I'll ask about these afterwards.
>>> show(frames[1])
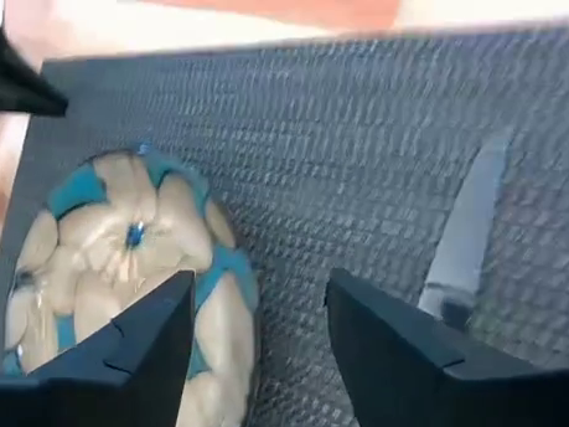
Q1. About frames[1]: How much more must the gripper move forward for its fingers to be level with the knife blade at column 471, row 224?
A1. approx. 6.0 centimeters

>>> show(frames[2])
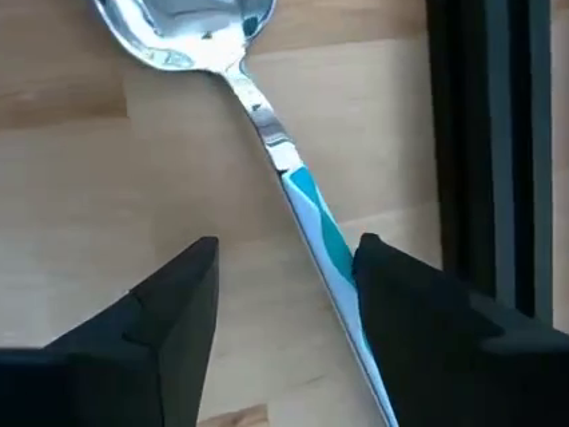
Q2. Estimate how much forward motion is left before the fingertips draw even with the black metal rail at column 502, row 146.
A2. approx. 1.3 centimeters

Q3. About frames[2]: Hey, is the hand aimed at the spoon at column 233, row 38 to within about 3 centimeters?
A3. no

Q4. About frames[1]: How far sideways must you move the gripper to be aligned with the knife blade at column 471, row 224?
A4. right 8.8 centimeters

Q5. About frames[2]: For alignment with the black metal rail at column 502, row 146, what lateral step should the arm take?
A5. right 5.3 centimeters

